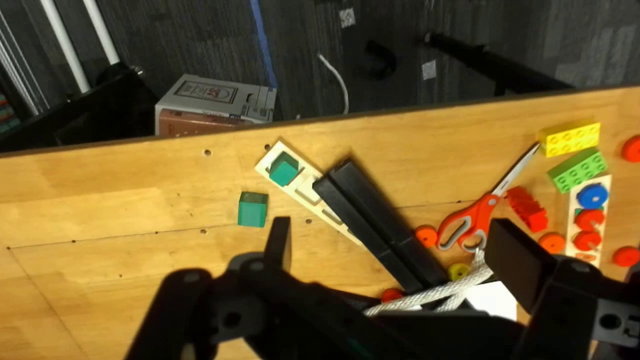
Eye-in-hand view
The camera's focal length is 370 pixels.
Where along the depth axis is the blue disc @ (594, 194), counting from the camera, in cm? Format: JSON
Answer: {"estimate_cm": 52.7}
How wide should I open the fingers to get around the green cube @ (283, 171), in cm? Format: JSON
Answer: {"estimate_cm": 3.5}
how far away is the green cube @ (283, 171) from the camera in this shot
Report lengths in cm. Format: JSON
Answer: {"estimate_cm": 47.3}
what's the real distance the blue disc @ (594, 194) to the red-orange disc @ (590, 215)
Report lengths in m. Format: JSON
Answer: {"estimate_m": 0.038}
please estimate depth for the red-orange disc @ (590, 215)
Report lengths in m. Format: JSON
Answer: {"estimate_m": 0.546}
